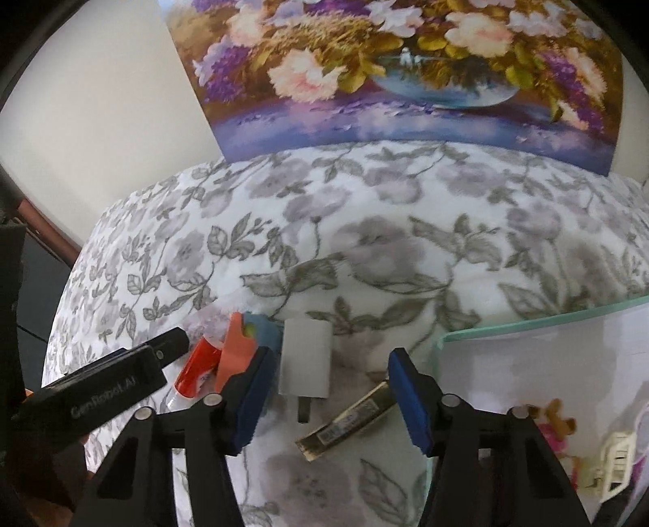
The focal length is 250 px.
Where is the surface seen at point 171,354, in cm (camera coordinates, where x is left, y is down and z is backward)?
(9.8, 4.3, -12.8)

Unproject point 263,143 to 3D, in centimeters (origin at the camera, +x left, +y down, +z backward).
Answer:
(8.8, -19.2, -29.0)

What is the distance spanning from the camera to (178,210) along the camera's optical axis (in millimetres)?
302

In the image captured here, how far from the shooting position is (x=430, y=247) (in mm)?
178

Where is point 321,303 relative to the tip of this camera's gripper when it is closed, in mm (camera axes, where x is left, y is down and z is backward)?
(6, -24, -53)

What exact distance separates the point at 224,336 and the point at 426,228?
187mm

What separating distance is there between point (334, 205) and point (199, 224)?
16.8cm

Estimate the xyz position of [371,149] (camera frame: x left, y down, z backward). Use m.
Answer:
(-0.049, -0.158, -0.255)

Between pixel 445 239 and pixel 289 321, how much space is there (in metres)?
0.13

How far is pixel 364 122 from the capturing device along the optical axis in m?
0.25

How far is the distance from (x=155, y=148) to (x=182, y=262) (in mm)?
296

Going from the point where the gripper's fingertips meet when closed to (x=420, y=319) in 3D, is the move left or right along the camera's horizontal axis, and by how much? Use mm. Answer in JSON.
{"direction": "right", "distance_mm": 60}

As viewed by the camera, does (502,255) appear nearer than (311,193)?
Yes

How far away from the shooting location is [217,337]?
0.620 feet

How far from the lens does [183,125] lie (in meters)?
0.29

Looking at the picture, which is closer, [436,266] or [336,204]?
[436,266]

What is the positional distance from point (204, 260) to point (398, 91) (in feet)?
0.91

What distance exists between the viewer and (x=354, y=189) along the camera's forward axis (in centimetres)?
22.8

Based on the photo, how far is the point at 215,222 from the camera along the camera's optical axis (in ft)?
0.86

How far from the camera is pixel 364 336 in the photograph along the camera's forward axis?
0.16 meters

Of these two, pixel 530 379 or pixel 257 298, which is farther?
pixel 257 298

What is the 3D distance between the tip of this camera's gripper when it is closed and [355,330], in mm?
42

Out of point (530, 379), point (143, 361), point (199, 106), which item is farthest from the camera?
point (199, 106)

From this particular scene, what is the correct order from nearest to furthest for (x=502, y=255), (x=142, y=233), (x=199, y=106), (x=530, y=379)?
1. (x=530, y=379)
2. (x=502, y=255)
3. (x=199, y=106)
4. (x=142, y=233)

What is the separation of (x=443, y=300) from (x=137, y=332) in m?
0.30

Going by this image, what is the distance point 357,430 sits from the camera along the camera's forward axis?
0.12m

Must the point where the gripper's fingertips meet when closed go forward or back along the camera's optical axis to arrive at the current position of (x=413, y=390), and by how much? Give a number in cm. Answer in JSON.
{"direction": "back", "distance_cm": 5.3}
